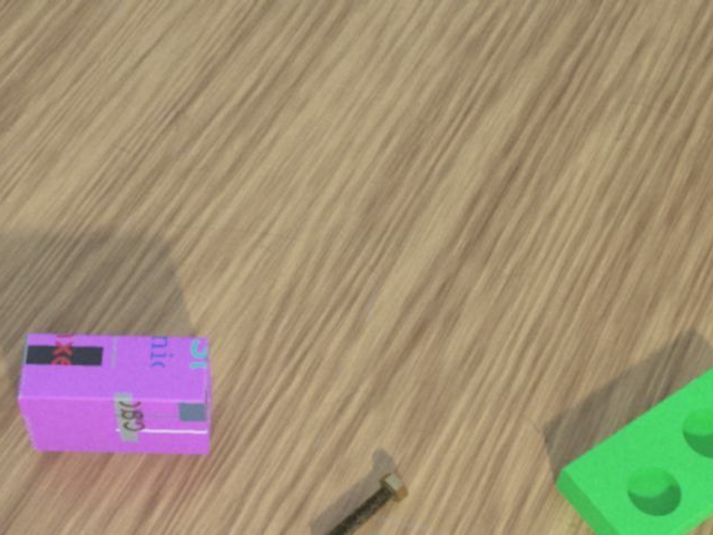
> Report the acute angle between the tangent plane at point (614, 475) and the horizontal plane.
approx. 0°
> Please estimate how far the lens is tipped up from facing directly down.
approx. 34°
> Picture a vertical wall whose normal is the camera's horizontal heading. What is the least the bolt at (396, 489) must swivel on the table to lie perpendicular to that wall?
approx. 41°
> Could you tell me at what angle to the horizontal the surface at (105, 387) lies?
approx. 0°
